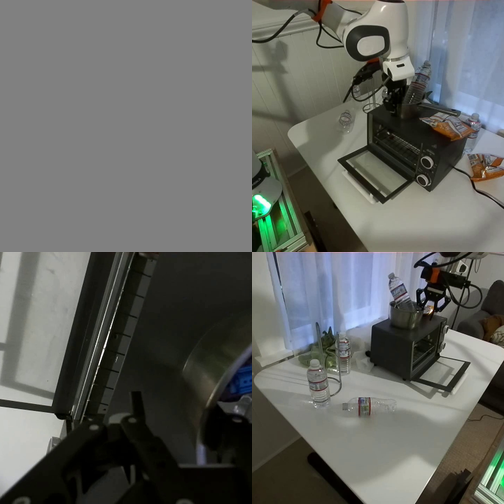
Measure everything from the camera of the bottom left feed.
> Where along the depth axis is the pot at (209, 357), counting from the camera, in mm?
171mm or so.
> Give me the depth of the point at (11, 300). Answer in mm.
Estimated at 369mm.
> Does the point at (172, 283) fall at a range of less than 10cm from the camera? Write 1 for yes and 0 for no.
0
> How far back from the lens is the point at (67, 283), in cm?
Roughly 36.9cm from the viewpoint.
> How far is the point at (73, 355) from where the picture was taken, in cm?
It's about 37.8cm away.
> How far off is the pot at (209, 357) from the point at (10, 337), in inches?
Somewhere around 12.6in.
